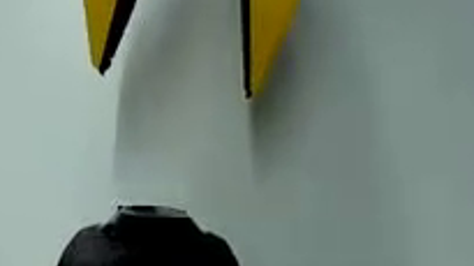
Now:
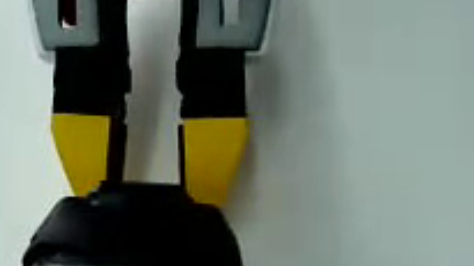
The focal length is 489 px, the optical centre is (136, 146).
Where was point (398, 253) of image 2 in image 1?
[395, 261]
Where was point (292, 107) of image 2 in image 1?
[297, 118]
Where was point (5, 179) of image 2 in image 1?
[20, 185]
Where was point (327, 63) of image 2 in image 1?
[329, 74]
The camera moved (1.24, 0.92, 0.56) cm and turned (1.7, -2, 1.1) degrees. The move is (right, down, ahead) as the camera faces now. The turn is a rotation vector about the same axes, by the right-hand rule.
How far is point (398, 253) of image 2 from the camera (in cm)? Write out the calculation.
Same point in image 1: (395, 261)
Lens distortion: too large to triangulate
Estimated depth: about 16.7 cm
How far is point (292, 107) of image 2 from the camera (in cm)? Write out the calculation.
Same point in image 1: (297, 118)
Lens distortion: too large to triangulate
Estimated depth: about 21.4 cm
